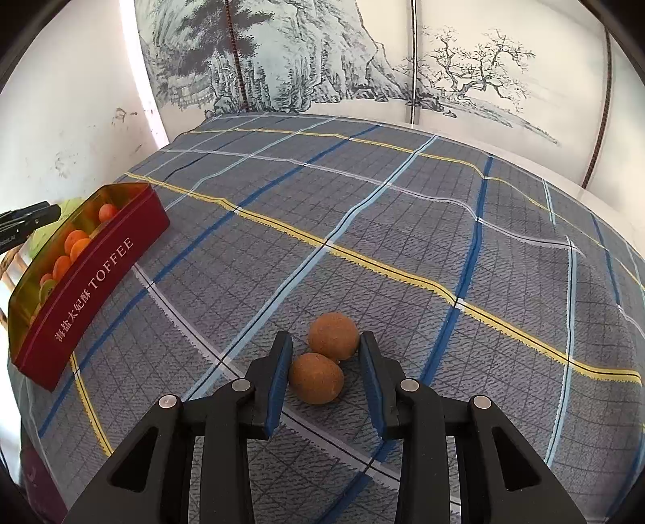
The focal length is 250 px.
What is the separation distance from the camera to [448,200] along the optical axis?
215 millimetres

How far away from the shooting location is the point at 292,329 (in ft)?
0.461

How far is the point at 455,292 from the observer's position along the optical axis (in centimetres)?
14.7

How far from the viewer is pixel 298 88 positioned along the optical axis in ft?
1.768

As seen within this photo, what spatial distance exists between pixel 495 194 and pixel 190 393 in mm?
336

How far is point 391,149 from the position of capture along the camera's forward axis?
30.5 cm

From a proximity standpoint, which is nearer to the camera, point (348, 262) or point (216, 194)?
point (348, 262)

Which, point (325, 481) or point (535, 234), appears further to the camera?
point (535, 234)

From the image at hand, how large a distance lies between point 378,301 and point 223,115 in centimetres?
76.5

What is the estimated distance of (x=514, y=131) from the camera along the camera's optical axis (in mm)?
372

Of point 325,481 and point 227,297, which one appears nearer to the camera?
point 325,481

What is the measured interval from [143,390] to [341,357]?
0.128 metres

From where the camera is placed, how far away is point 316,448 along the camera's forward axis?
0.095 m

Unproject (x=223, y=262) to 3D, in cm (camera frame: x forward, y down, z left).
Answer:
(18.1, -0.8, 7.7)

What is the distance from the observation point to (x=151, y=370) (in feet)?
0.405

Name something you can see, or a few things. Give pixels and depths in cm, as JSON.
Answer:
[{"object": "plaid-clothed table", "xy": [403, 226], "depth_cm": 19.2}]

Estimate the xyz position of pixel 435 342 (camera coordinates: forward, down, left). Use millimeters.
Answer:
(127, 39, -63)

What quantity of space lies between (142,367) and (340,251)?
164 millimetres
